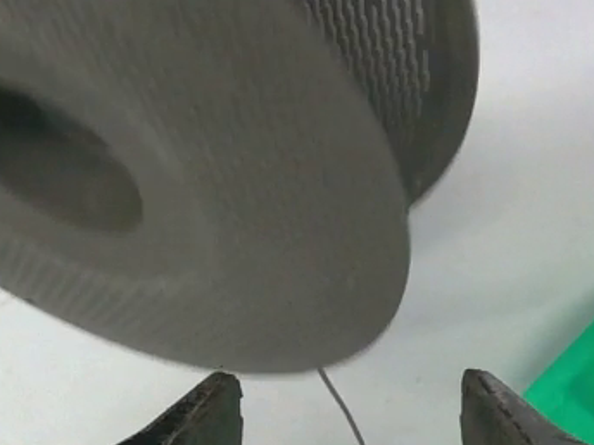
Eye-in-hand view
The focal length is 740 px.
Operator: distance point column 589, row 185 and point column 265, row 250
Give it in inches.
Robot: 11.4 in
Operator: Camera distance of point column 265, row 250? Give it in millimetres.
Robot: 190 mm
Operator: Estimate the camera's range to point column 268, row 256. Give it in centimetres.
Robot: 19.1 cm
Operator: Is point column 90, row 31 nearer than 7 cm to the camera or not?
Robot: No
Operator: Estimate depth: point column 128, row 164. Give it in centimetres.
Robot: 18.5 cm
